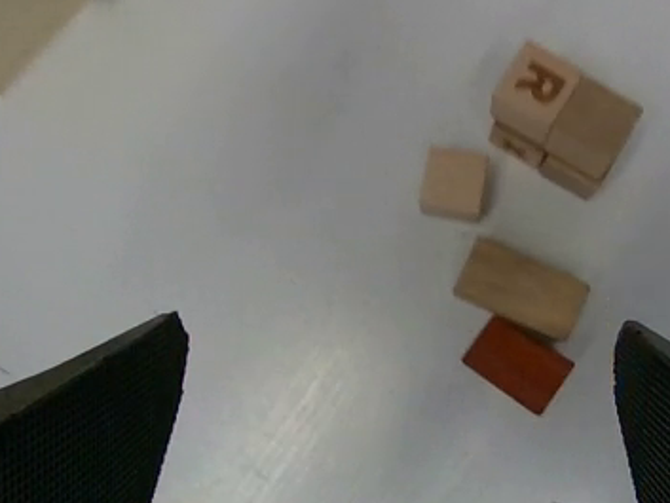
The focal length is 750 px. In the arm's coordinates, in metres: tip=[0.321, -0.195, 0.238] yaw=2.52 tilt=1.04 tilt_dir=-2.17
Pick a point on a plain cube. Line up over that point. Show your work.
Plain cube: at (458, 173)
Going straight down, the gripper lands at: (429, 353)
Gap right in the picture ≈ 0.014 m
Gap up in the picture ≈ 0.087 m
Picture right, in the arm's axes = (cos(yaw), sin(yaw)) = (cos(2.52), sin(2.52)) = (-0.813, 0.582)
Picture up, in the arm's axes = (-sin(yaw), cos(yaw)) = (-0.582, -0.813)
Move = gap right × picture right + gap up × picture up = 0.014 × (-0.813, 0.582) + 0.087 × (-0.582, -0.813) = (-0.062, -0.063) m
New position = tip + move = (0.321, -0.195) + (-0.062, -0.063) = (0.259, -0.258) m
Length of the move = √((-0.062)² + (-0.063)²) = 0.088 m
Lined up before moving (within 0.02 m)? 0.088 ≥ 0.02, so no
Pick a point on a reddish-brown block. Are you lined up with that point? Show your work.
Reddish-brown block: at (513, 361)
Going straight down, the gripper lands at: (429, 353)
Gap right in the picture ≈ 0.041 m
Gap up in the picture ≈ -0.004 m
Picture right, in the arm's axes = (cos(yaw), sin(yaw)) = (cos(2.52), sin(2.52)) = (-0.813, 0.582)
Picture up, in the arm's axes = (-sin(yaw), cos(yaw)) = (-0.582, -0.813)
Move = gap right × picture right + gap up × picture up = 0.041 × (-0.813, 0.582) + (-0.004) × (-0.582, -0.813) = (-0.031, 0.027) m
New position = tip + move = (0.321, -0.195) + (-0.031, 0.027) = (0.290, -0.168) m
Length of the move = √((-0.031)² + 0.027²) = 0.041 m
Lined up (within 0.02 m)? 0.041 ≥ 0.02, so no
